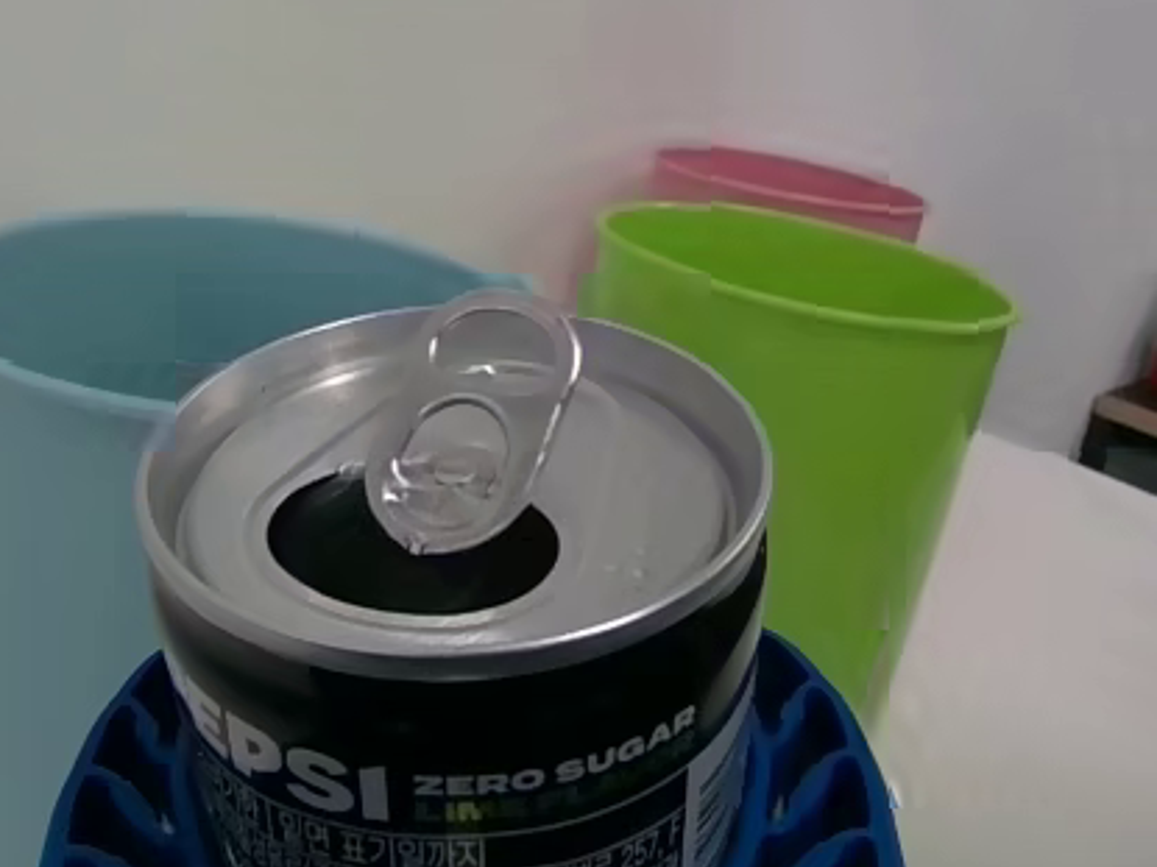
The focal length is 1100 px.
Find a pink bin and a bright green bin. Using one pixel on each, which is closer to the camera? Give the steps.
Pink bin: at (690, 177), depth ≈ 61.5 cm
Bright green bin: at (871, 388), depth ≈ 37.4 cm
Compare the depths: 37.4 < 61.5
Closer to the camera: bright green bin
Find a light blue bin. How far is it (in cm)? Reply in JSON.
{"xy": [40, 380], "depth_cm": 21.8}
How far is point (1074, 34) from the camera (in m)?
1.03
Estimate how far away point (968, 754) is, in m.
0.51
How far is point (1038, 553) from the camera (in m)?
0.72
